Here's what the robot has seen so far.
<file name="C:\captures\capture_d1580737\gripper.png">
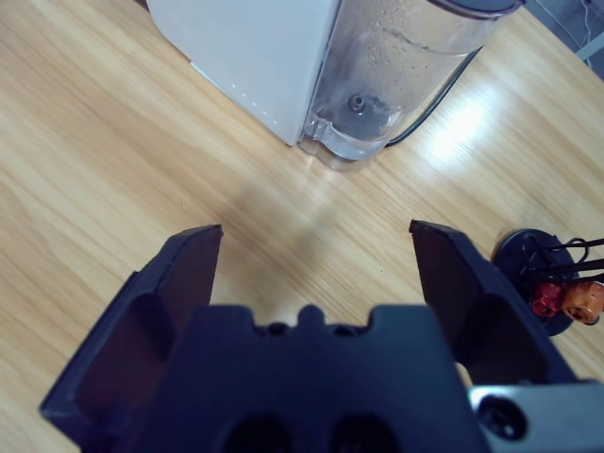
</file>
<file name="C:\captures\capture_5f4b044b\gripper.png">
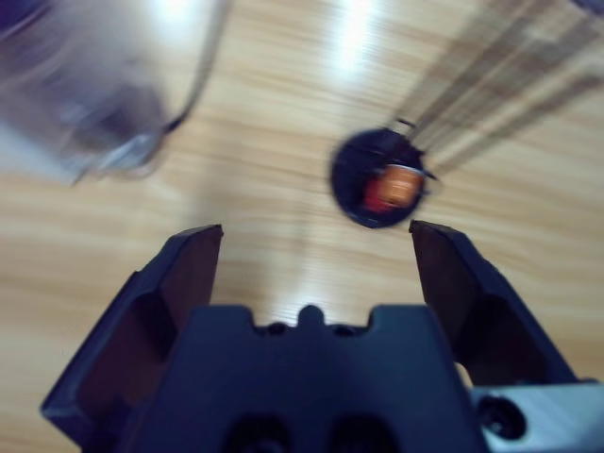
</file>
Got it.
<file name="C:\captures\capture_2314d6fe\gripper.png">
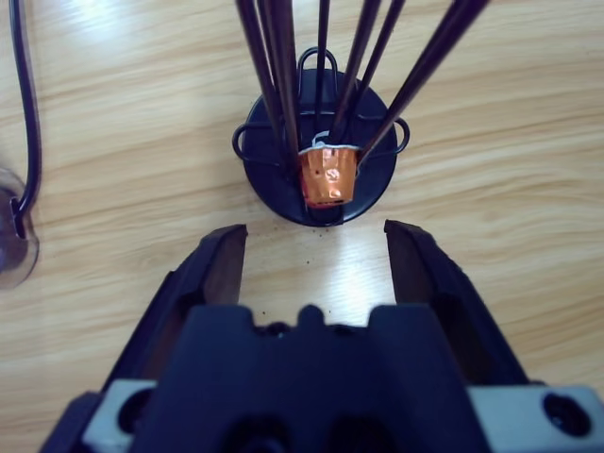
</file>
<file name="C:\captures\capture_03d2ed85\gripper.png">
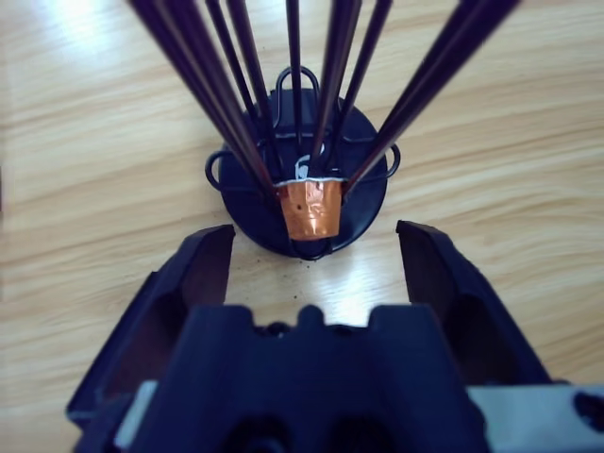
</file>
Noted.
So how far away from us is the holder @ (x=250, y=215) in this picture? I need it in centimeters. 18.3
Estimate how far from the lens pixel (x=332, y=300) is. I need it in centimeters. 19.1
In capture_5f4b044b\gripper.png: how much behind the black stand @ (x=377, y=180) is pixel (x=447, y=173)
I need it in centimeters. 6.3
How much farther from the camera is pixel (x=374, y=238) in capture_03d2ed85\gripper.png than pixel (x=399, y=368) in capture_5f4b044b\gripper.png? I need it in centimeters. 14.5
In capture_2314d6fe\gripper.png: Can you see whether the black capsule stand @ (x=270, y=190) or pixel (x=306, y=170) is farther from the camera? black capsule stand @ (x=270, y=190)
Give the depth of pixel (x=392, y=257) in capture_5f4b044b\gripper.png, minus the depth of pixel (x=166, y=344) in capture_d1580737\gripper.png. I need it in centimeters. 21.5
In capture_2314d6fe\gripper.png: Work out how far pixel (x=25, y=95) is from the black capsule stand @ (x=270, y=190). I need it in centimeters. 19.3
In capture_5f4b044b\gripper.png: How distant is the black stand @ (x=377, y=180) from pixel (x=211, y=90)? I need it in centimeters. 19.3
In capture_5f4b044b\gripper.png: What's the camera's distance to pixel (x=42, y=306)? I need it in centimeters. 23.6
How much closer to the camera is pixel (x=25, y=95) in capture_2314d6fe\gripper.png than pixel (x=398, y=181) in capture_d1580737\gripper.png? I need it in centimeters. 9.1
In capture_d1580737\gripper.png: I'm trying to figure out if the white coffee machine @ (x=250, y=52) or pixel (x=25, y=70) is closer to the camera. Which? white coffee machine @ (x=250, y=52)
